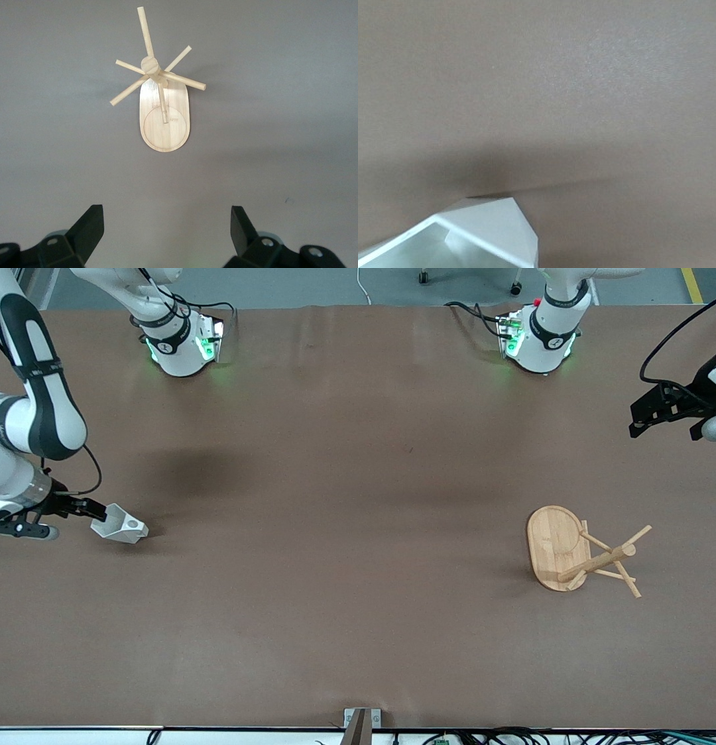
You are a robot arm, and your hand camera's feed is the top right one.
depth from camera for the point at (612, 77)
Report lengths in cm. roughly 24.4 cm
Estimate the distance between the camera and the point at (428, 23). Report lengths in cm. roughly 25.3 cm
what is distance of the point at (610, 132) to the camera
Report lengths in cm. roughly 24.6 cm
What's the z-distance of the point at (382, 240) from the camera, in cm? roughly 26.5 cm
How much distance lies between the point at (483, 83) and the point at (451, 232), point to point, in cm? roughly 10.0 cm
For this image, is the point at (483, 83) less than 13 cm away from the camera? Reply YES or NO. NO
